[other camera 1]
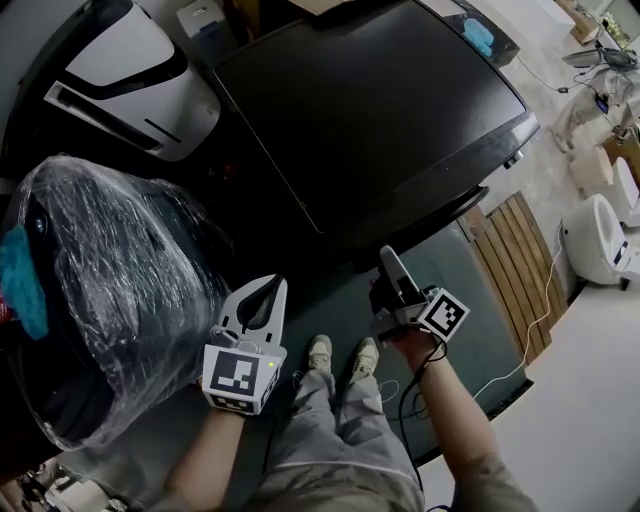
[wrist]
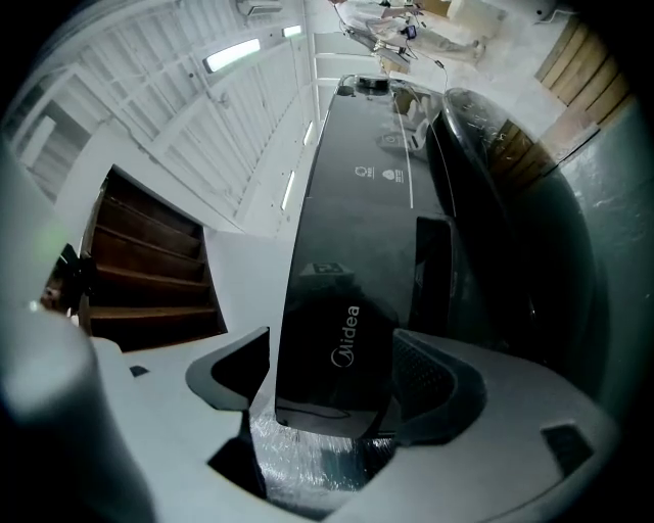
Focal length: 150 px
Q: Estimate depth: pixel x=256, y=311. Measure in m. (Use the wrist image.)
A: ~1.41 metres
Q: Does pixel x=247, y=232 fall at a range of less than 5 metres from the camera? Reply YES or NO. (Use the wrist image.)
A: YES
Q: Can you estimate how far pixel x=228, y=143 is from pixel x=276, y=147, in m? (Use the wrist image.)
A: ~1.59 metres
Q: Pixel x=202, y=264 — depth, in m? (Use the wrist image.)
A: ~1.42 metres
